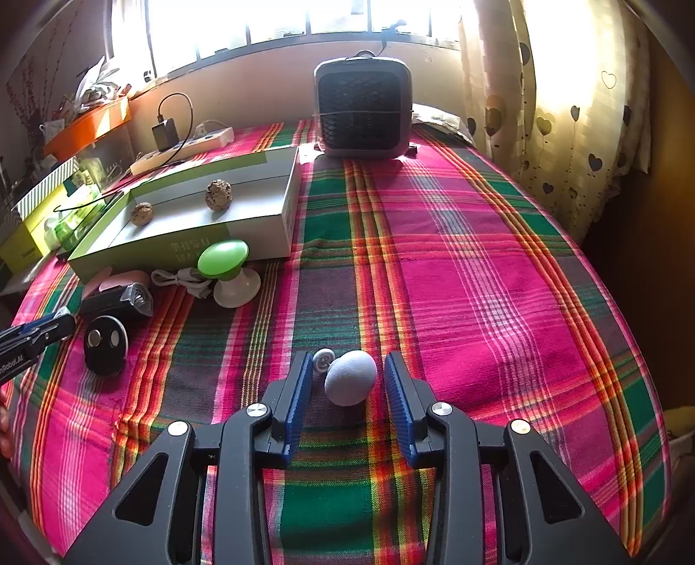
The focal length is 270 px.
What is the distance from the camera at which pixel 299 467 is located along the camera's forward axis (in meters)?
0.096

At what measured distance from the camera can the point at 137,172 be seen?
421mm

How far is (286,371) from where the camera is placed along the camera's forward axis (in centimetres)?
12.9

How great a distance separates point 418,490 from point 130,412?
15.7cm

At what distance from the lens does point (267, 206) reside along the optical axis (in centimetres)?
23.4

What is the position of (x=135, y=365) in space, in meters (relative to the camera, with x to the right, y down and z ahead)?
(-0.134, 0.047, 0.128)

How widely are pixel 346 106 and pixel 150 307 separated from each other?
28.0 centimetres

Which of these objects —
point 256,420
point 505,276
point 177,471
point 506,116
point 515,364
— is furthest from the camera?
point 506,116

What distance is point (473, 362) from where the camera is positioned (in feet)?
0.404

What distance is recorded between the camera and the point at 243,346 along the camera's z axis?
0.456ft

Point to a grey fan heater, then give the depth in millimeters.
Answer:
(363,113), 253 millimeters

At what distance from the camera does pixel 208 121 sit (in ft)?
1.442

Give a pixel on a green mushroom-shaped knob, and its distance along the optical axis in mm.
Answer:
[223, 260], 142 mm

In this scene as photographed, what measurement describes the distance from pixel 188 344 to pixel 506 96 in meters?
0.514

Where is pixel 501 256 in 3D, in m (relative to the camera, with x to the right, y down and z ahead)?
(0.120, -0.027, 0.178)

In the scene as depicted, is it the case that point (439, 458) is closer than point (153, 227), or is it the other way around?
point (439, 458)

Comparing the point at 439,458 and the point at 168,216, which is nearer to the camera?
the point at 439,458

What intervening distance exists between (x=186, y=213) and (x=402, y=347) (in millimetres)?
255

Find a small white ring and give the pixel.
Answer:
[322,359]

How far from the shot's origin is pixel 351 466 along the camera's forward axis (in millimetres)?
96
